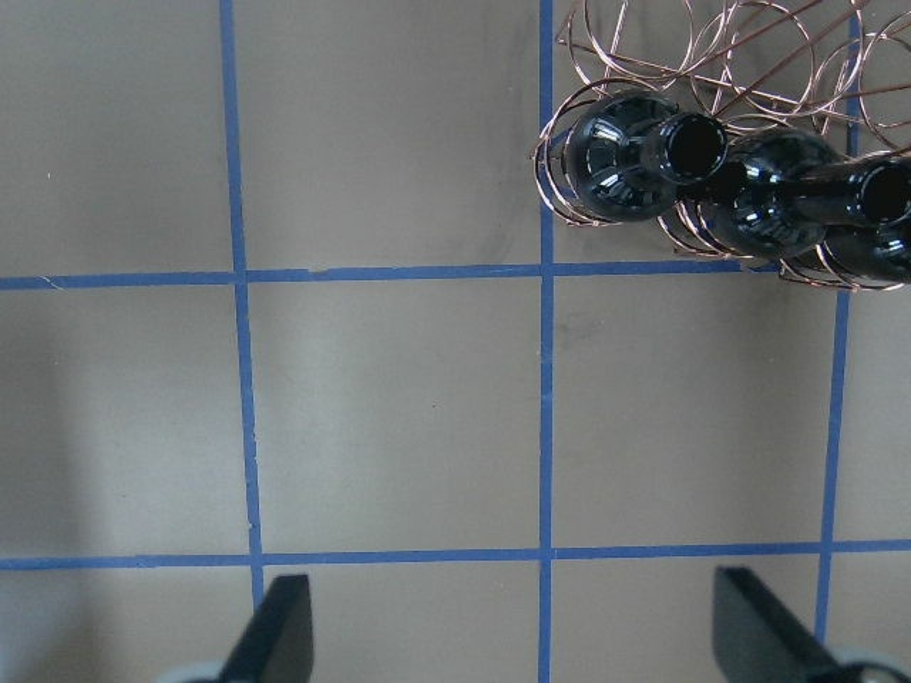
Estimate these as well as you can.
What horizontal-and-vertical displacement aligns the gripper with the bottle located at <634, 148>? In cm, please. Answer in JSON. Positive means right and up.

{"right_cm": 7.3, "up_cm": 13.3}

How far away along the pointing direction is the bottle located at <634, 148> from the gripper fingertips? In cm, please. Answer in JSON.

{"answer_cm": 17.8}

